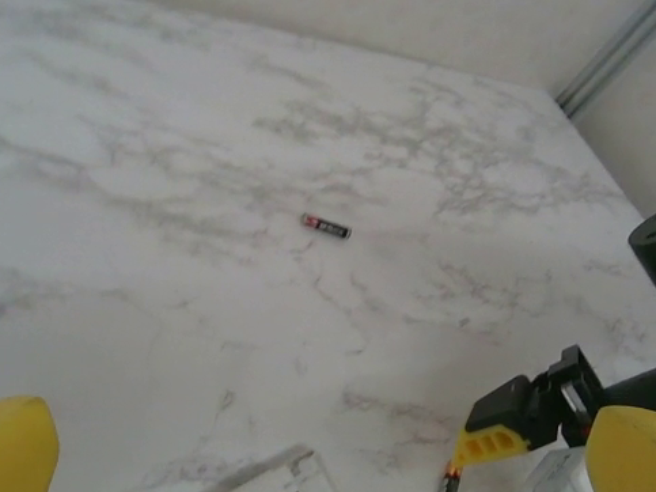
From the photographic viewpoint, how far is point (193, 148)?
445 millimetres

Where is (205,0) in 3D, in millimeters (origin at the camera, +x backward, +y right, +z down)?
(-573, -131, -262)

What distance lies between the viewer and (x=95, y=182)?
38.0cm

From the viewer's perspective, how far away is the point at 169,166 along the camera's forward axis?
420mm

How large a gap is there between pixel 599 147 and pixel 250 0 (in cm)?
59.7

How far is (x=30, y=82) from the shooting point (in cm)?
41.2

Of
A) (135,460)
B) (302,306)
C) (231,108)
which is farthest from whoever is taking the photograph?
(231,108)

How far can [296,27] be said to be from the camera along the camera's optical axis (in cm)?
63.5

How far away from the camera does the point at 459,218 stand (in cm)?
54.9

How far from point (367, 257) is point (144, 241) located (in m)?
0.183

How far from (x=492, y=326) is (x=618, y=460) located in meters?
0.396

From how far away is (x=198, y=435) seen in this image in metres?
0.302

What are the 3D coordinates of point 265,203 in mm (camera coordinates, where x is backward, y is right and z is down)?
(-442, -52, -35)

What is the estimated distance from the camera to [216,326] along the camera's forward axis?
35.2 centimetres

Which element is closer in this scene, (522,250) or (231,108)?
(231,108)

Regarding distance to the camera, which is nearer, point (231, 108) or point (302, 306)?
point (302, 306)

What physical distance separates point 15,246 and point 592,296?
53.4 centimetres
